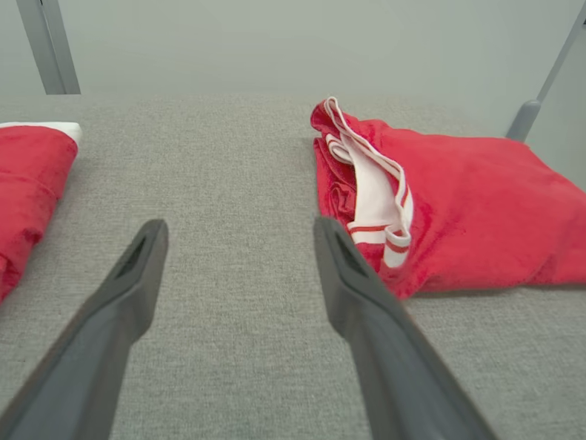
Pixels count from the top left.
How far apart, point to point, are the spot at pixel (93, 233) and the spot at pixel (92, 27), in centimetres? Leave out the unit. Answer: 57.0
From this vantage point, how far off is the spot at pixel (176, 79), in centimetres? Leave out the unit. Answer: 68.9
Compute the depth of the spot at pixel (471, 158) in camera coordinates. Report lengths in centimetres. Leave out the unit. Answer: 29.7
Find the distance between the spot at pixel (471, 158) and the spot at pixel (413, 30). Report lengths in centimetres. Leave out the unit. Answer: 52.2
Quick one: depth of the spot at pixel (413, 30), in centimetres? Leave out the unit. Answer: 70.9
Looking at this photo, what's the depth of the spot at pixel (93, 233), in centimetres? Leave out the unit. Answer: 22.1
